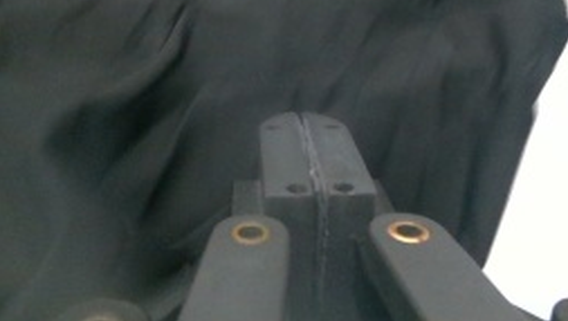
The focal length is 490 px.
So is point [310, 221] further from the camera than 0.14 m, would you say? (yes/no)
no
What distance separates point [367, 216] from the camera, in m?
approx. 0.082 m
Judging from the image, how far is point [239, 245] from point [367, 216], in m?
approx. 0.024 m
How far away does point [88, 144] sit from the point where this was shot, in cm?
approx. 16.9 cm
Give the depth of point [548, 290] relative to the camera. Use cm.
approx. 14.4 cm
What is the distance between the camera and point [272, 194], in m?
approx. 0.081 m
